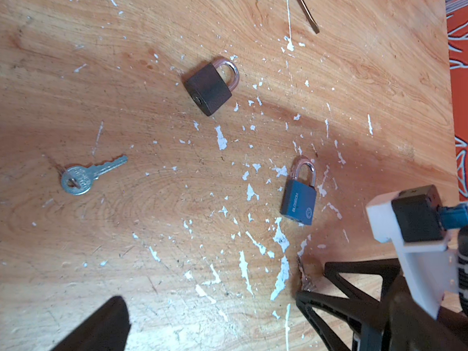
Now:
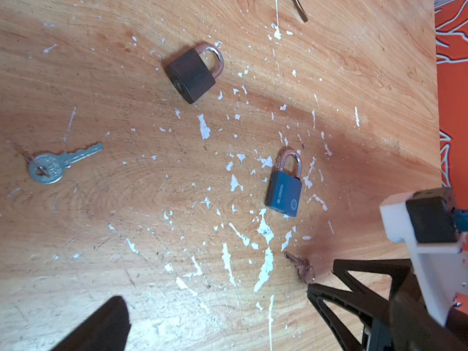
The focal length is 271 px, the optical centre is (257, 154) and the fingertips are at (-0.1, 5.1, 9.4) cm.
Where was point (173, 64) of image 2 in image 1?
[192, 78]
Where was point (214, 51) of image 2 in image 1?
[230, 65]
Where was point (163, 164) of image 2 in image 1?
[182, 175]
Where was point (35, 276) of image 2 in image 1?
[67, 282]
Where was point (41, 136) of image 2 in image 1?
[72, 150]
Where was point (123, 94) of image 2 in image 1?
[146, 108]
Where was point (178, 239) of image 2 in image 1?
[197, 247]
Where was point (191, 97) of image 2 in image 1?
[209, 110]
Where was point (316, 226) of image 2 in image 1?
[331, 234]
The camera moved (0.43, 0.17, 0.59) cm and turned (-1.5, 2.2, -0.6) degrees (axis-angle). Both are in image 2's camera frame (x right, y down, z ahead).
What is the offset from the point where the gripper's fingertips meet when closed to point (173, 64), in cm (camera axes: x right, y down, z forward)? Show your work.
Match in image 1: (192, 78)
Lens distortion: small
With the camera's turn undone = (192, 78) rotated by (1.5, -2.2, 0.6) degrees = (181, 69)
Shift in x = 181 - 173 = 8 px, too small to triangulate
Depth by eye ≈ 20.5 cm
Right of the camera ≈ -6.4 cm
Down from the camera ≈ -6.4 cm
From the fingertips = (right, down, depth) - fingertips = (-6.4, -6.4, 20.5) - (-0.1, 5.1, 9.4) = (-6.3, -11.5, 11.1) cm
If I closed now, would that point be between the fingertips? no
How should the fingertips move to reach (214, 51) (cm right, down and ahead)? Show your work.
Match in image 1: (230, 65)
Lens distortion: small
With the camera's turn undone = (230, 65) rotated by (1.5, -2.2, 0.6) degrees = (220, 56)
Shift in x = 220 - 214 = 6 px, too small to triangulate
Depth by eye ≈ 23.3 cm
Right of the camera ≈ -3.7 cm
Down from the camera ≈ -8.3 cm
From the fingertips = (right, down, depth) - fingertips = (-3.7, -8.3, 23.3) - (-0.1, 5.1, 9.4) = (-3.6, -13.4, 13.9) cm
If I closed now, would that point be between the fingertips? no
